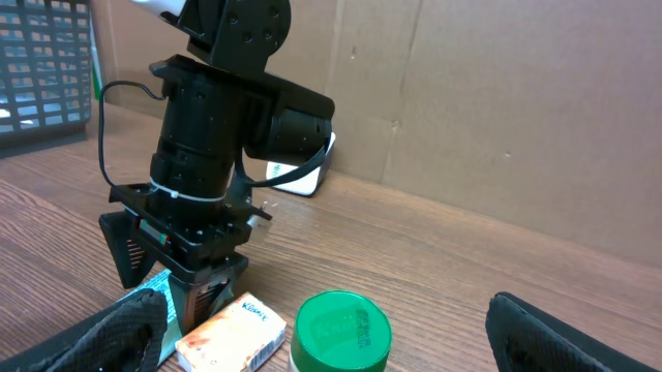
In the wrist camera image, does the gripper need to move up or down to point straight at the barcode label at [267, 350]?
Answer:
Down
You're trying to reach the barcode label at [267, 350]. Move left or right?
Answer:
Left
Looking down the gripper's axis, how far ahead of the tips is the barcode label at [267, 350] in mm?
Answer:
Approximately 123 millimetres
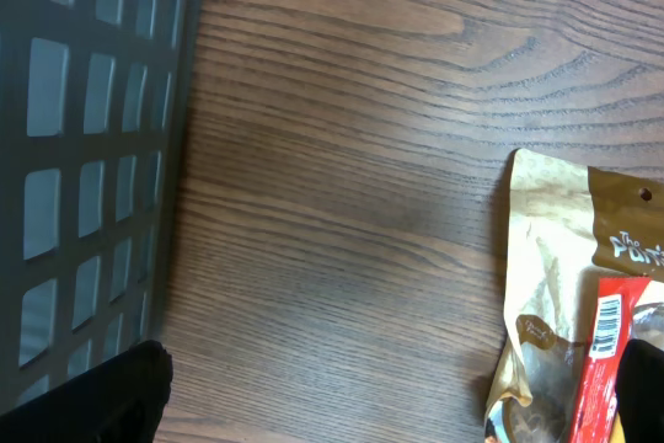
In the wrist camera image, does the gripper need to move up or down to point straight at the grey basket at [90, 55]?
Answer:
Up
You're trying to reach the red barcoded wrapper. Move left or right?
Answer:
Right
Looking down the gripper's axis, how far ahead of the tips is the brown pouch in mm?
Answer:
Approximately 119 millimetres
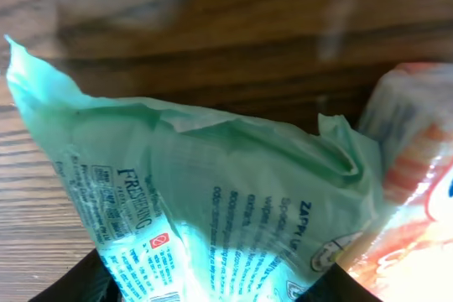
In the wrist camera image, does the gripper need to move up or down to point straight at the packet at [225, 200]?
Answer:
Up
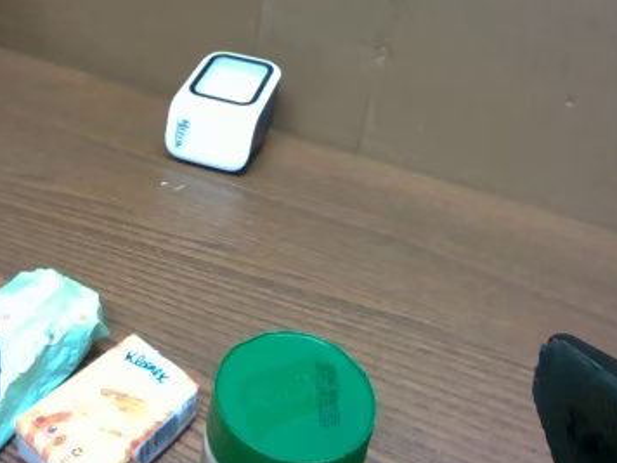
In the wrist camera image, does the gripper need to move up or down to point straight at the jar?
Answer:
Down
